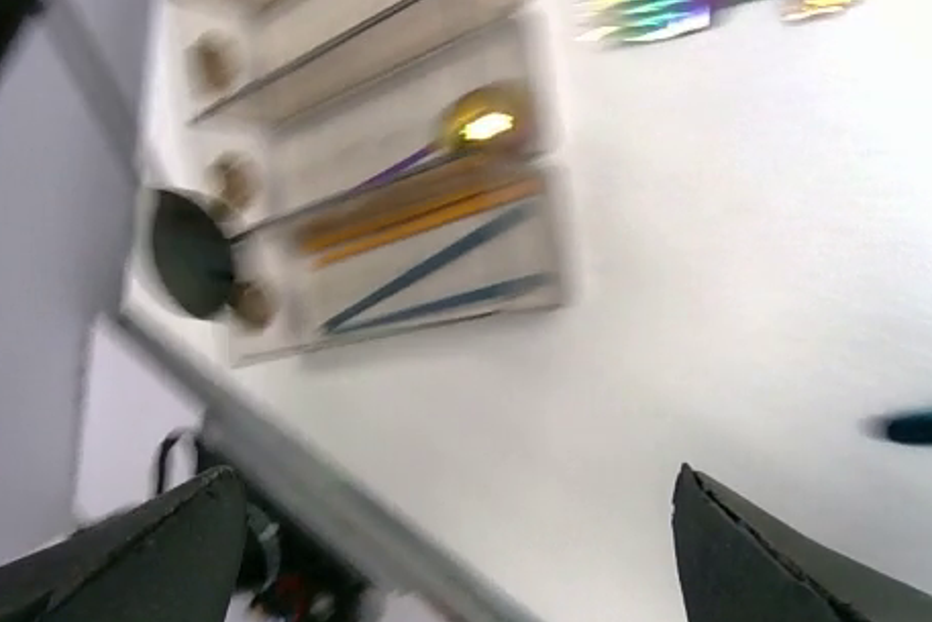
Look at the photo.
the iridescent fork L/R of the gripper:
Right
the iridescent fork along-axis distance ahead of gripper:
29cm
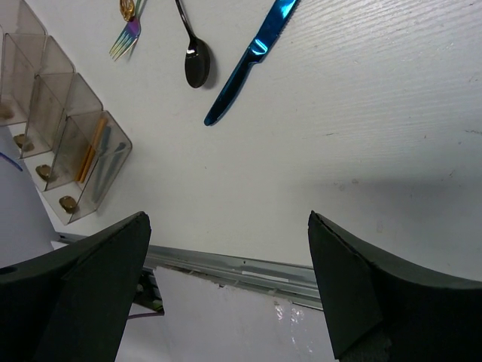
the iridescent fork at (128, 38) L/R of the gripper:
Left
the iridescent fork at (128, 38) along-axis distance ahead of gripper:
31cm
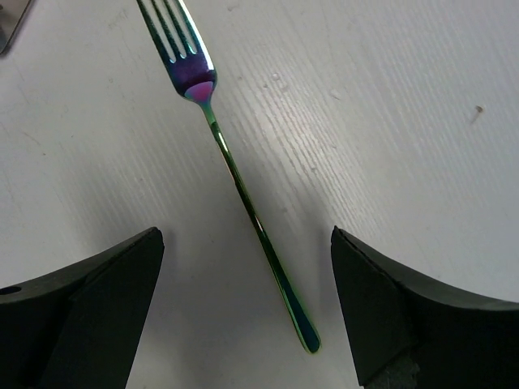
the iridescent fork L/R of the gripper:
Left
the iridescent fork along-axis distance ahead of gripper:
8cm
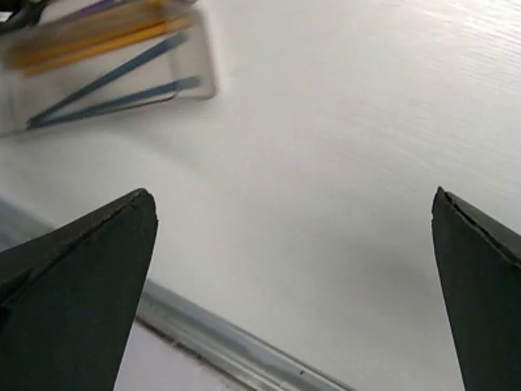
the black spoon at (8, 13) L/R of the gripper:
Left
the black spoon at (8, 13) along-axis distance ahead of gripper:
30cm
